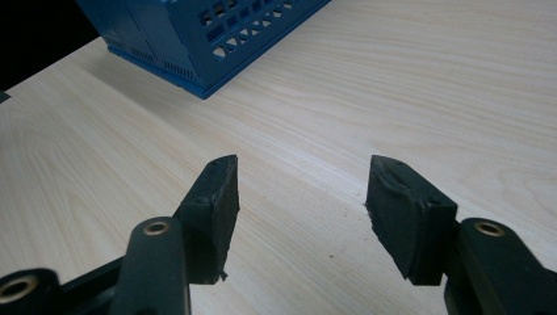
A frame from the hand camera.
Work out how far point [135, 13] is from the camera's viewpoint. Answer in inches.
About 10.9 in
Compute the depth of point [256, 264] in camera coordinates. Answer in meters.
About 0.169 m
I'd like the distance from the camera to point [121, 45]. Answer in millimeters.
About 373 mm
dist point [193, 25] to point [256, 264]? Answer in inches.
About 8.1 in
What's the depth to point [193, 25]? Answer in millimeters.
About 250 mm
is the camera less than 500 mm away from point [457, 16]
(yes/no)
Yes
